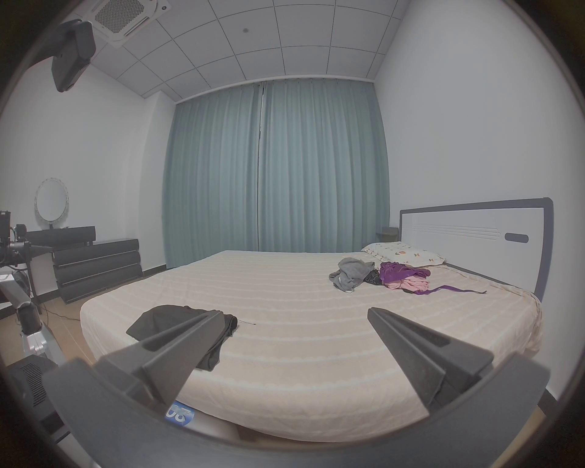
> Could you tell me how far apart the point at x=403, y=268 and the point at x=232, y=165 really are? In feet, please. Format: JSON
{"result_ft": 7.0}
> The point at x=348, y=363 — depth? In feet, please. Format: JSON
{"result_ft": 0.9}
> distance camera the point at x=232, y=165
In feet, please. Format: JSON
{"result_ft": 6.3}
> Find the distance between the point at x=310, y=314 and the camera. In feet, please. Format: JSON
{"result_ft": 1.7}
> In terms of distance to the camera, which is greater: the point at x=201, y=241 or the point at x=403, y=268? Format: JSON
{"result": "point at x=201, y=241"}
> What's the as-the-crow-flies distance from the point at x=201, y=241 to the point at x=348, y=363? In feet, please. Format: JSON
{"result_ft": 7.5}
> So how far away from us is the point at x=230, y=213 in this picture? In feet, please. Format: JSON
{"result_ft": 6.5}
